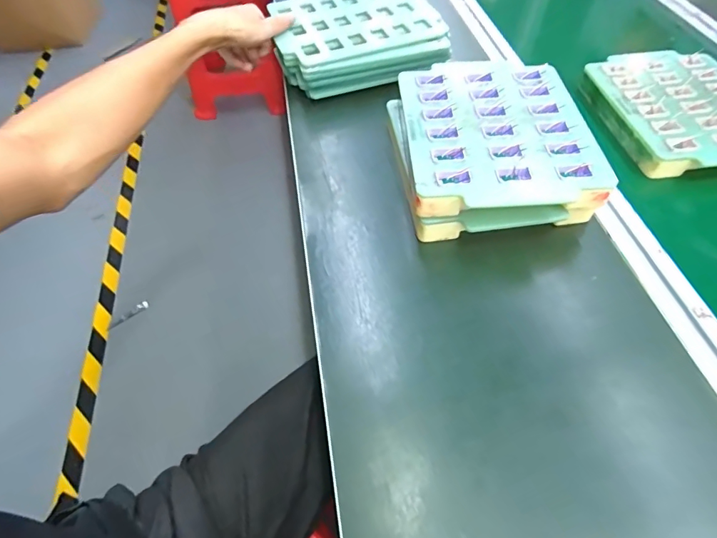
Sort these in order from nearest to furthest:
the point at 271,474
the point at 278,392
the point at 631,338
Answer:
the point at 631,338 < the point at 271,474 < the point at 278,392

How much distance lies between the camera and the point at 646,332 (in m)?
0.349

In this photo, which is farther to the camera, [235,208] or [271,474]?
[235,208]

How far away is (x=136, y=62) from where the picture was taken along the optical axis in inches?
16.49

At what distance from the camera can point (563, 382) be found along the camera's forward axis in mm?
334

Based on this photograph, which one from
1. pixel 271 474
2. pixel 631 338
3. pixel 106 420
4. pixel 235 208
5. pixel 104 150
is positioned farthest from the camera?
pixel 235 208

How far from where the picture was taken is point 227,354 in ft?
3.876

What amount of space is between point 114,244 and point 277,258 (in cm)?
56.1

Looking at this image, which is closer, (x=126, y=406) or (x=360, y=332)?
(x=360, y=332)

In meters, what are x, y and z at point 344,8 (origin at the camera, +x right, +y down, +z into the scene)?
(-0.020, -0.371, 0.607)

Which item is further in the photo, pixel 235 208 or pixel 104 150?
pixel 235 208

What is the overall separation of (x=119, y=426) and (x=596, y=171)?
45.48 inches

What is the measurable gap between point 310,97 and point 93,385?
981mm

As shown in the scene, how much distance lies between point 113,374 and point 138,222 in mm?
519

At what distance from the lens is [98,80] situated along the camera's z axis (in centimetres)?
39.5

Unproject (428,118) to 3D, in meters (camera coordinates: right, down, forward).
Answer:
(0.072, -0.155, 0.434)

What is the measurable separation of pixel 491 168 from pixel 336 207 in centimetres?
16.1

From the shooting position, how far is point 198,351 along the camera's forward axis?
1184 millimetres

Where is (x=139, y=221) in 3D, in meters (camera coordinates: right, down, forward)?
(-0.720, -0.156, 1.427)

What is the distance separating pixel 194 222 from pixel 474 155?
114.7cm

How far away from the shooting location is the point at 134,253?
1340 millimetres

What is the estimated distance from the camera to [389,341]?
1.160 feet

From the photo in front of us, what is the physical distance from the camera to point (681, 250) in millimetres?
491
